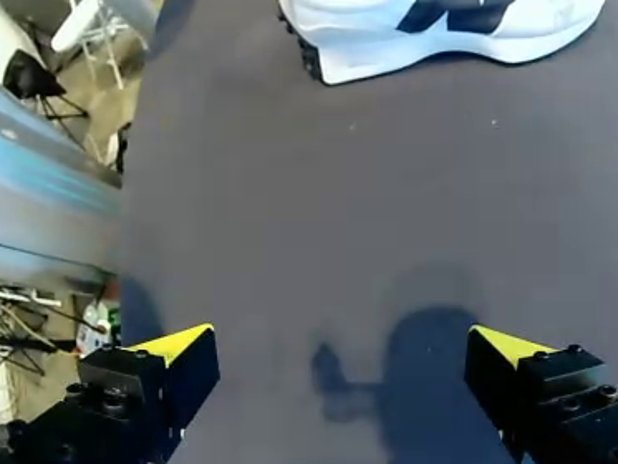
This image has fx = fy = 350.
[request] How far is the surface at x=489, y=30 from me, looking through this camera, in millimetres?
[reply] 203
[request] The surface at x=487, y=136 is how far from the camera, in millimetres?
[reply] 224
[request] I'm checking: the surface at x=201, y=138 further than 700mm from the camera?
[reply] Nope.
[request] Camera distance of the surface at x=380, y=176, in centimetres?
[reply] 24.7
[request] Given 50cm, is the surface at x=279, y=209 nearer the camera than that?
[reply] Yep.
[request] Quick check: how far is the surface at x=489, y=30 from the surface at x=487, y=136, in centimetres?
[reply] 8.4
